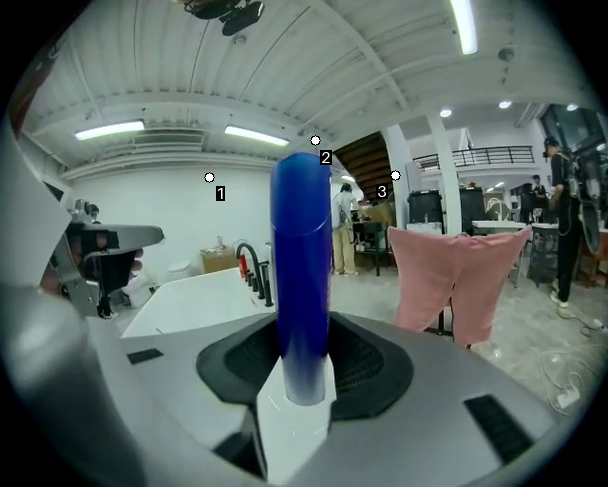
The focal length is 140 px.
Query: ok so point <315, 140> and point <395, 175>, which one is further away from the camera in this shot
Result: Point <315, 140>.
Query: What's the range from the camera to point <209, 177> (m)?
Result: Approx. 2.70 m.
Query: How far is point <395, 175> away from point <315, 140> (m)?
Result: Approx. 1.95 m.
